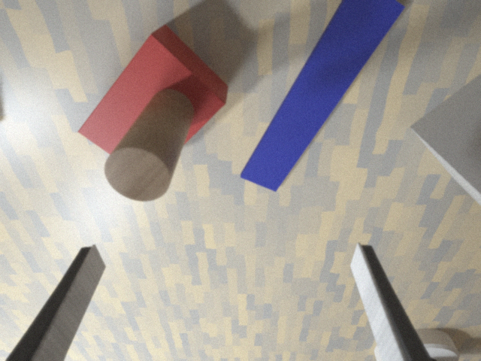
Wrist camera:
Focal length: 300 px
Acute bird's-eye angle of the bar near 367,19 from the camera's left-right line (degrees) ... 64°
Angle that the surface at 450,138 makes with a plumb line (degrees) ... 0°
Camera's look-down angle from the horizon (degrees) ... 55°
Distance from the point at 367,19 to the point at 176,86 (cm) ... 10.6cm
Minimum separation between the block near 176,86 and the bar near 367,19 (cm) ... 3.5cm
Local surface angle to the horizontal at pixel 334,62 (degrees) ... 0°
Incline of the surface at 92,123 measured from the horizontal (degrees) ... 0°
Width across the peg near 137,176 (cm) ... 2.4cm
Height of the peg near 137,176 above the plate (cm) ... 6.2cm
